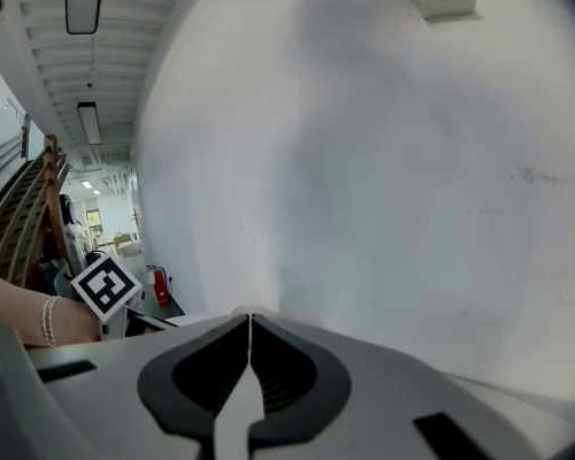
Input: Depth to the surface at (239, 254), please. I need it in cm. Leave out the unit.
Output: 52
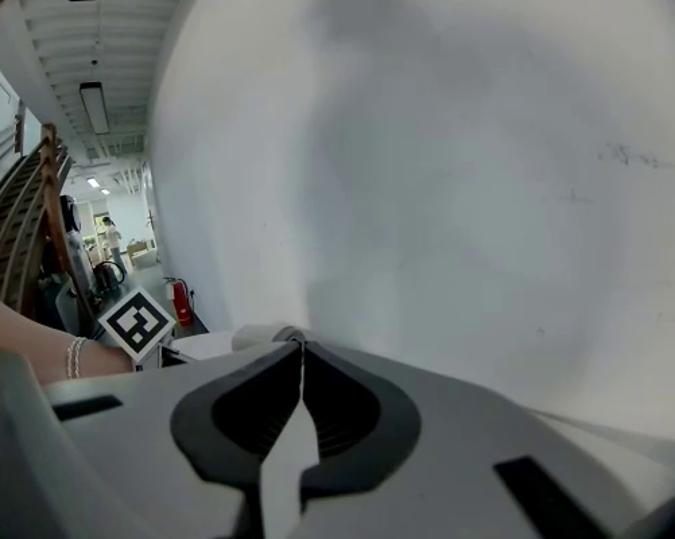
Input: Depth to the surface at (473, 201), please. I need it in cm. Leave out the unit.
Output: 20
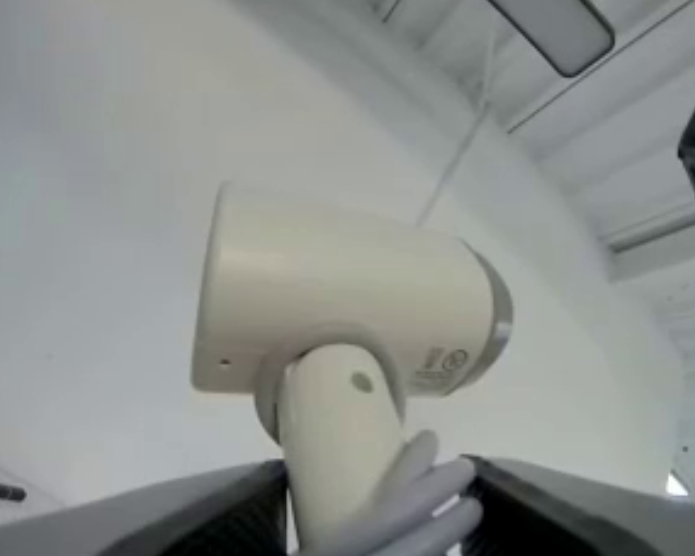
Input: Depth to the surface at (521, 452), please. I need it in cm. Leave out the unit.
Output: 103
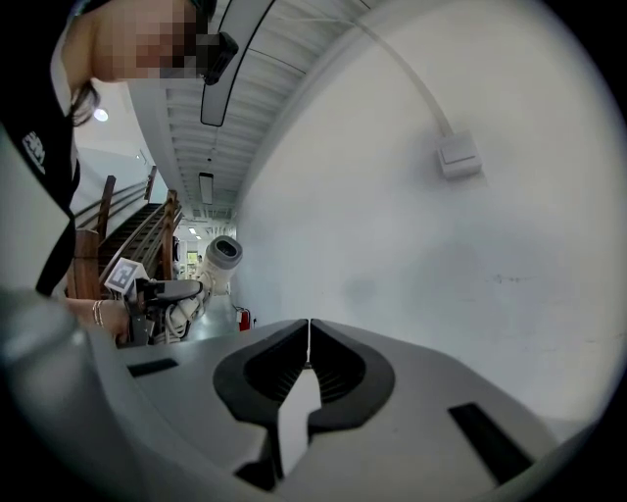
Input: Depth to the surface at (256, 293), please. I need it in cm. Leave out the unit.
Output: 162
